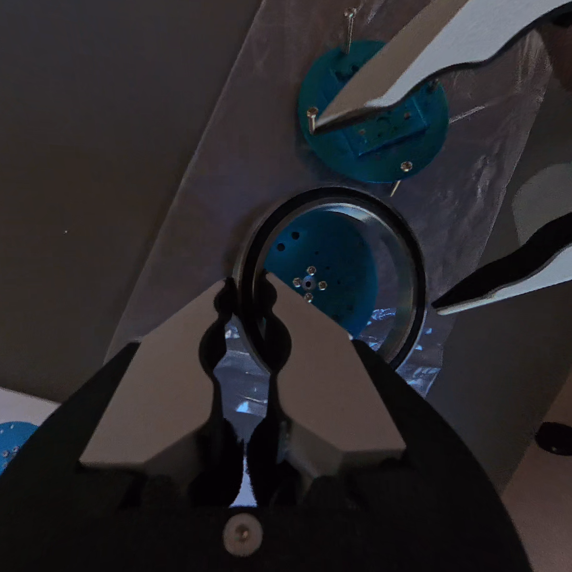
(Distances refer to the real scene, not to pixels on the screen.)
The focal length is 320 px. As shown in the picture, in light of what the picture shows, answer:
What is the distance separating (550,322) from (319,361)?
0.704 feet

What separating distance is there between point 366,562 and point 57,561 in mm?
44

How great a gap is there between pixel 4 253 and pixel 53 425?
0.381 feet

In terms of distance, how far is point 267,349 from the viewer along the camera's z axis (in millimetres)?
113

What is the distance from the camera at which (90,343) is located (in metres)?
0.145

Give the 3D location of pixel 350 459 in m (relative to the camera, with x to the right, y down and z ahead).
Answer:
(0.012, 0.035, 0.064)

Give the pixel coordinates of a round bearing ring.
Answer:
(408,257)

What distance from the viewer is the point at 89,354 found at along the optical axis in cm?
14.4

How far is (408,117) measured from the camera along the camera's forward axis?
0.185 metres

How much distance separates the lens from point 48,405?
5.39 inches

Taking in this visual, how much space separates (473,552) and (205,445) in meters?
0.049

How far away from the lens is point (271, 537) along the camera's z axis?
0.047 metres

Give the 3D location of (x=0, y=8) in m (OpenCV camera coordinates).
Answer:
(-0.128, -0.122, 0.140)

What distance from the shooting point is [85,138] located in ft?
0.488

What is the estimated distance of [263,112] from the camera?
0.177 metres
